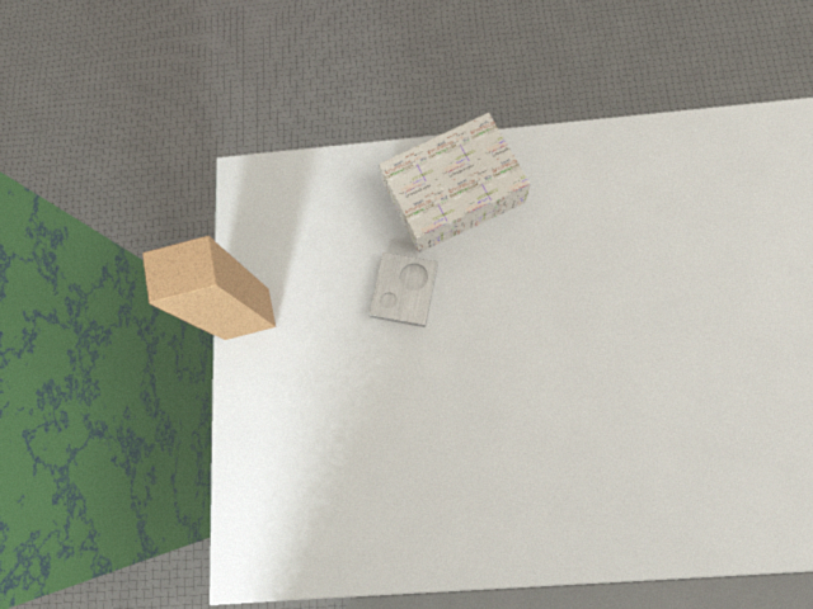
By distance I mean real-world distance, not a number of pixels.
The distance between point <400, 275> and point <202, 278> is 23.6 cm.
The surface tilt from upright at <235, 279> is 0°.
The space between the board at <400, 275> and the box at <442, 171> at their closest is 1.0 cm.
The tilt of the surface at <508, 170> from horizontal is 0°.
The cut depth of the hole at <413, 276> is 0.7 cm.
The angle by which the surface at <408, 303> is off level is 0°.
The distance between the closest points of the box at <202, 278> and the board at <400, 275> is 11.0 cm.
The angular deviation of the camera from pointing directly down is 15°.
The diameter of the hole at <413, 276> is 3.2 cm.
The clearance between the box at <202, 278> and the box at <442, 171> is 17.6 cm.
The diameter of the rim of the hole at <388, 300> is 1.9 cm.
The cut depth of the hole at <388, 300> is 0.4 cm.
